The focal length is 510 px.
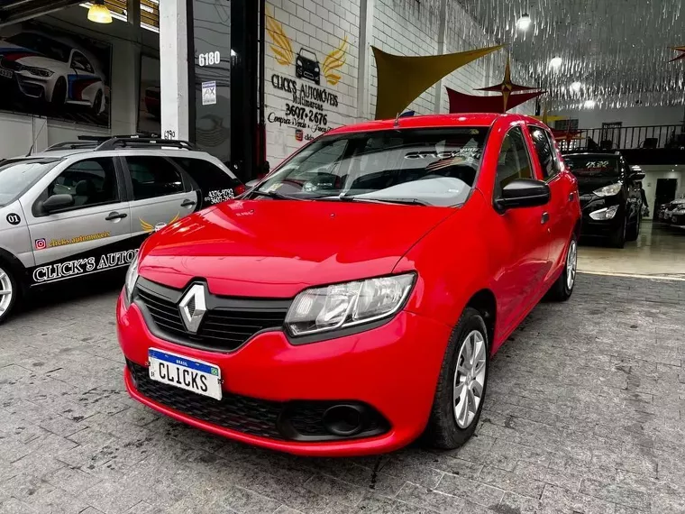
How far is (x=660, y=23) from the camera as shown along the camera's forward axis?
514 inches

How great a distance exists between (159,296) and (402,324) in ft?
3.21

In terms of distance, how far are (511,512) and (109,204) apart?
14.2 ft

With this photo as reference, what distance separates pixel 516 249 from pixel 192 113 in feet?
19.0

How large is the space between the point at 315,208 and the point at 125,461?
1.38 metres

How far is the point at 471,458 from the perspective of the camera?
211 cm

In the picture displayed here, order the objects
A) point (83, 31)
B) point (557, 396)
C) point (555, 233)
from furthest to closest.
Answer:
point (83, 31) > point (555, 233) > point (557, 396)

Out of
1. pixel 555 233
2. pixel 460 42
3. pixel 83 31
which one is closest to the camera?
pixel 555 233

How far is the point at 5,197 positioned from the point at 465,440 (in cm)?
409

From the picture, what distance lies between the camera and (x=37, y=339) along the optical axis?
3658 millimetres

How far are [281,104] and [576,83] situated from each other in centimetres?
1650

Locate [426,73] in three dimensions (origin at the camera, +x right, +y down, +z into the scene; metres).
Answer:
(1.62, -3.52, 9.77)

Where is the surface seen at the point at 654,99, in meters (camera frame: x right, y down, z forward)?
(15.44, -7.77, 25.20)

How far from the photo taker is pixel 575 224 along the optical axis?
4.52 meters

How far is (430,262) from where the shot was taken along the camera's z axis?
1903mm

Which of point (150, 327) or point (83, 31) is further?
point (83, 31)

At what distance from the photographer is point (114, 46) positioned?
1251 cm

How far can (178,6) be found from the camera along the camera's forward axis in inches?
272

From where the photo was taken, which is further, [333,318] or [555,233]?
[555,233]

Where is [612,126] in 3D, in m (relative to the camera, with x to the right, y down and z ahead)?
(14.48, -6.98, 27.34)

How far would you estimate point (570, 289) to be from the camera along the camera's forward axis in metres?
4.82

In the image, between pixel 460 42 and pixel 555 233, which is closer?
pixel 555 233

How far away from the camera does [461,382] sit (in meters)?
2.14
